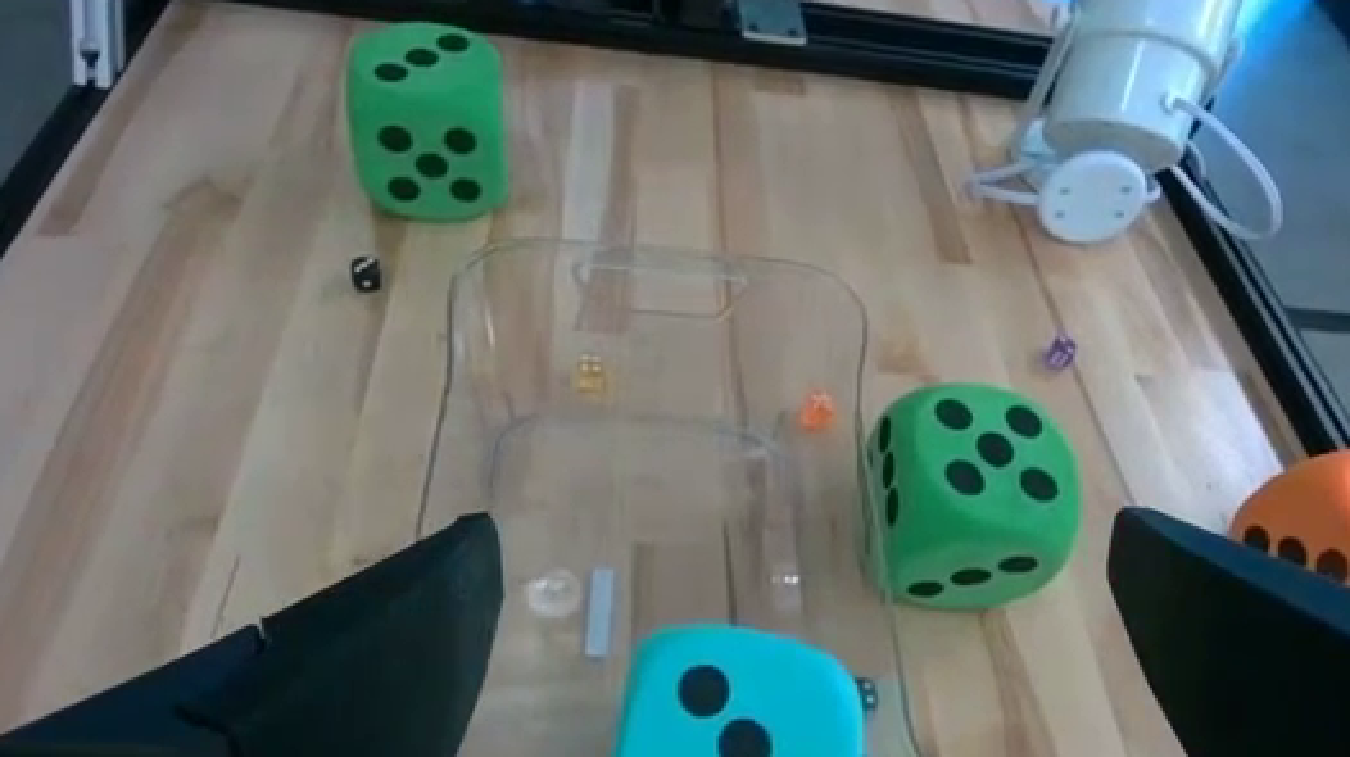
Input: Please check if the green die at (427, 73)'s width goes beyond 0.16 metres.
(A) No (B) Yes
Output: A
